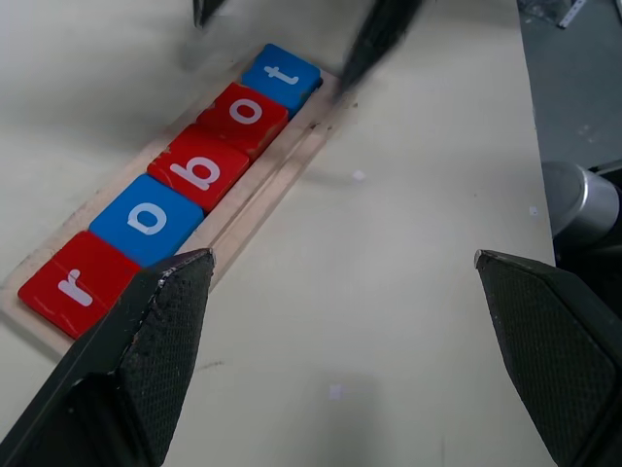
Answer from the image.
Figure out the depth difference between the spot at <457, 132> and the closer spot at <329, 318>
[millimetres] Roughly is fine. Leave out the unit.
48
Figure out the depth difference between the spot at <139, 136> and the closer spot at <54, 343>
[millimetres] Roughly is fine. Leave out the unit.
42
the spot at <498, 22> or the spot at <309, 244> nearer to camera
spot at <309, 244>
Is the wooden tray seen at <255, 205> less than 360 mm out from the lens?
yes
